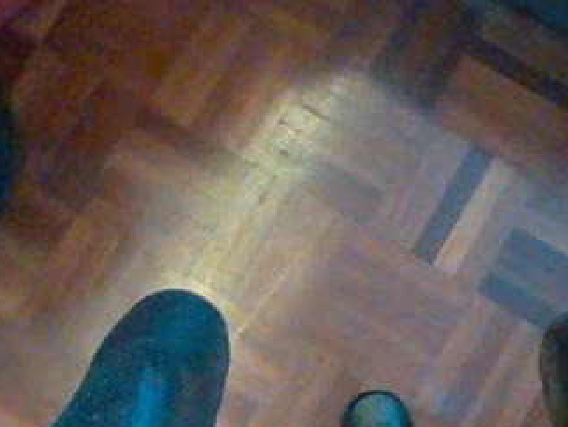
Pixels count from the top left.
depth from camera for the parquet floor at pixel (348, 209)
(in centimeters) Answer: 69.4
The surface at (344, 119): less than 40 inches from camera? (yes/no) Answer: yes
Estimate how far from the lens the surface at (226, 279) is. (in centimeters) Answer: 68.8
